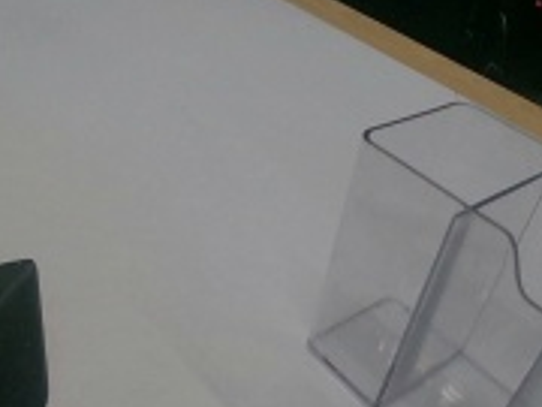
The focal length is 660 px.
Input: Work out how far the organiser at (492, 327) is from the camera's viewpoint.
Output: I'd say 19.9 centimeters.
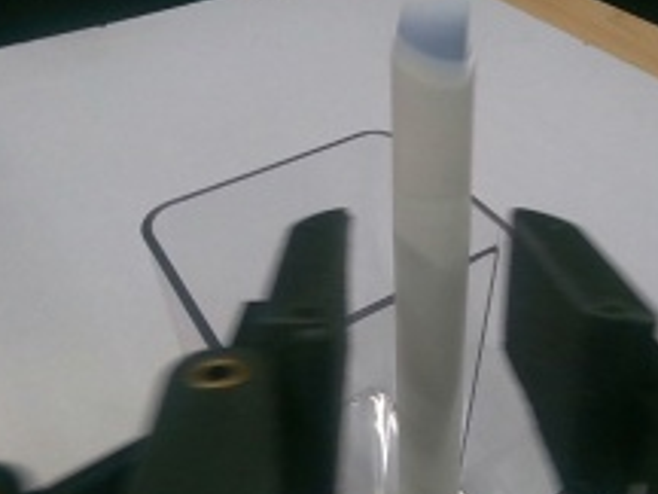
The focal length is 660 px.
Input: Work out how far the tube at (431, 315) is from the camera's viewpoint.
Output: I'd say 11.0 centimeters.
